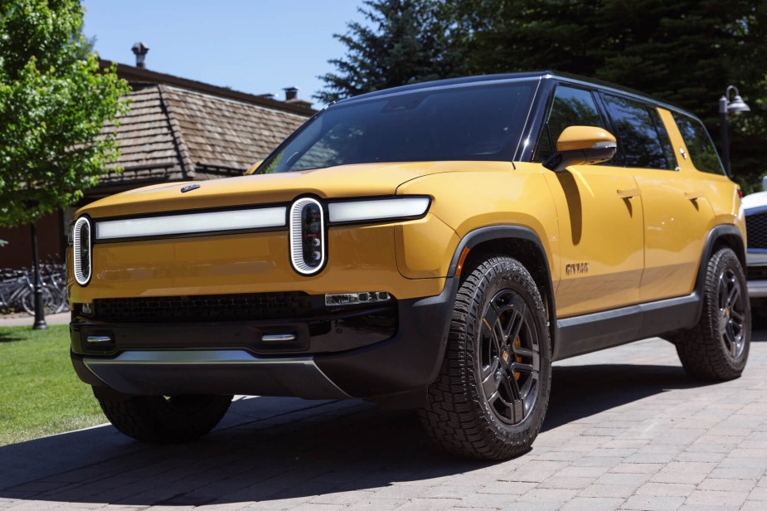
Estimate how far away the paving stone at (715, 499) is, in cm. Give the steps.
Edges: (685, 501), (745, 500)
Physical size ≈ 22.9 cm
Size in pixels = √((745 - 685)² + (501 - 500)²) = 60 px
Focal length ≈ 1050 px
Depth = focal length · physical size / size in pixels = 1050 · 22.9 / 60 = 400.8 cm
